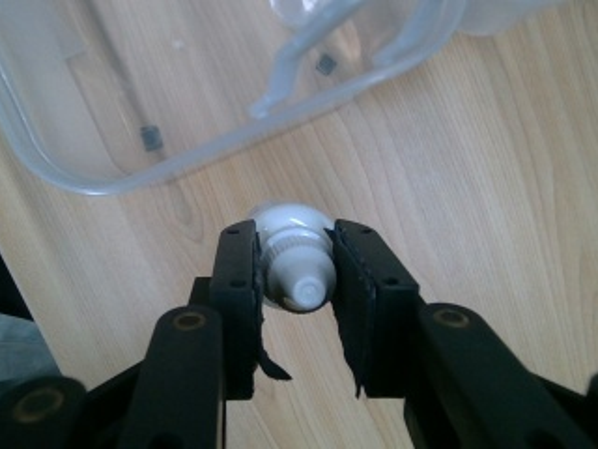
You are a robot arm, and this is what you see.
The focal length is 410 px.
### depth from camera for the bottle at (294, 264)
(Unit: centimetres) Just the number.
9

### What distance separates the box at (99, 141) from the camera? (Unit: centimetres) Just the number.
24

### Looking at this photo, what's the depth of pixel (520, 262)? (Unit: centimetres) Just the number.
29

